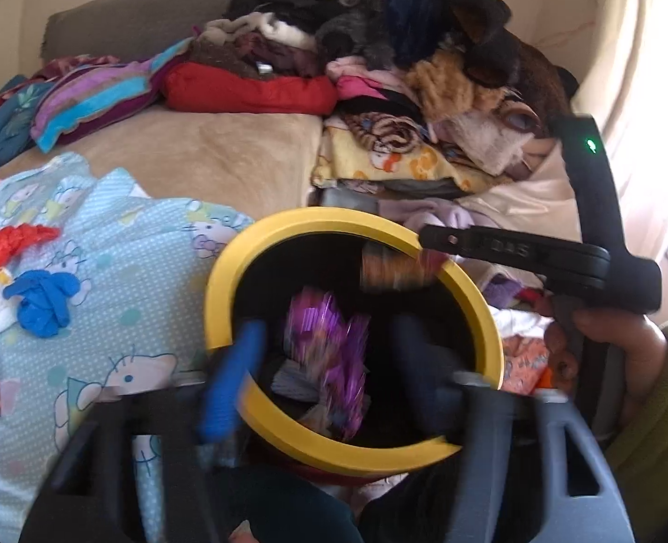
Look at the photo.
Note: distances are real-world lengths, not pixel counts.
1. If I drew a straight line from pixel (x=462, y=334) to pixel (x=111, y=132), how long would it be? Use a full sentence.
Pixel (x=111, y=132) lies at a distance from pixel (x=462, y=334) of about 0.822 m.
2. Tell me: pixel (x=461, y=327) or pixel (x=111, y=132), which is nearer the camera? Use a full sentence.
Of pixel (x=461, y=327) and pixel (x=111, y=132), the shallower in depth is pixel (x=461, y=327).
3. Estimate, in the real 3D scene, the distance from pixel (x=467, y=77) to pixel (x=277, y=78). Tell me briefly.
As the crow flies, pixel (x=467, y=77) to pixel (x=277, y=78) is 0.542 m.
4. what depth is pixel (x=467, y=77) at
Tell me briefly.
The depth of pixel (x=467, y=77) is 0.587 m.
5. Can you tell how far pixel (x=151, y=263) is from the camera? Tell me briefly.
The range from the camera to pixel (x=151, y=263) is 0.242 m.
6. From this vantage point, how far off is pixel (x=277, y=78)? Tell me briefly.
The depth of pixel (x=277, y=78) is 0.690 m.
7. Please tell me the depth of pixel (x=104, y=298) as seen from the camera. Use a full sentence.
Seen from the camera, pixel (x=104, y=298) lies at a depth of 0.204 m.
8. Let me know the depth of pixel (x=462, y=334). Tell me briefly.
The range from the camera to pixel (x=462, y=334) is 0.280 m.
